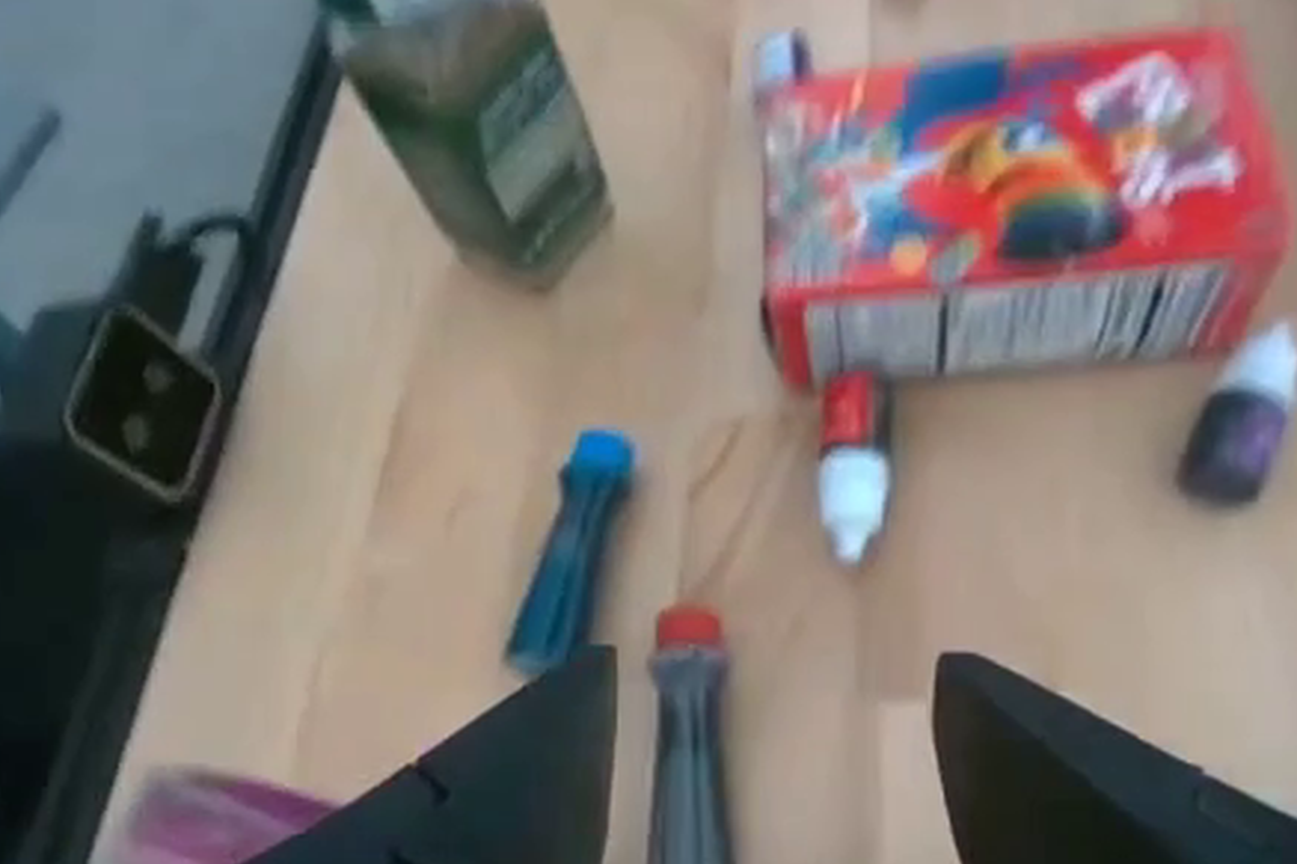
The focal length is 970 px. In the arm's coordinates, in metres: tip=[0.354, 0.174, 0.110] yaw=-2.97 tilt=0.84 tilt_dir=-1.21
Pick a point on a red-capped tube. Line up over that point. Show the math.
Red-capped tube: pixel (687, 755)
Going straight down, the gripper lands at: (861, 837)
Gap right in the picture ~ -0.037 m
Gap up in the picture ~ 0.017 m
Picture right, in the arm's axes = (cos(yaw), sin(yaw)) = (cos(-2.97), sin(-2.97)) = (-0.985, -0.171)
Picture up, in the arm's axes = (-sin(yaw), cos(yaw)) = (0.171, -0.985)
Move = gap right * picture right + gap up * picture up = -0.037 * (-0.985, -0.171) + 0.017 * (0.171, -0.985) = (0.039, -0.010) m
New position = tip + move = (0.354, 0.174) + (0.039, -0.010) = (0.393, 0.164) m
Distance to move = sqrt(0.039**2 + (-0.010)**2) = 0.040 m
Lined up before the move (within 0.02 m)? 0.040 >= 0.02, so no
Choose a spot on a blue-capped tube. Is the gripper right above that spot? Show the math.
Blue-capped tube: pixel (565, 550)
Going straight down, the gripper lands at: (861, 837)
Gap right in the picture ~ -0.068 m
Gap up in the picture ~ 0.069 m
Picture right, in the arm's axes = (cos(yaw), sin(yaw)) = (cos(-2.97), sin(-2.97)) = (-0.985, -0.171)
Picture up, in the arm's axes = (-sin(yaw), cos(yaw)) = (0.171, -0.985)
Move = gap right * picture right + gap up * picture up = -0.068 * (-0.985, -0.171) + 0.069 * (0.171, -0.985) = (0.079, -0.056) m
New position = tip + move = (0.354, 0.174) + (0.079, -0.056) = (0.433, 0.118) m
Distance to move = sqrt(0.079**2 + (-0.056)**2) = 0.097 m
Lined up (within 0.02 m)? 0.097 >= 0.02, so no
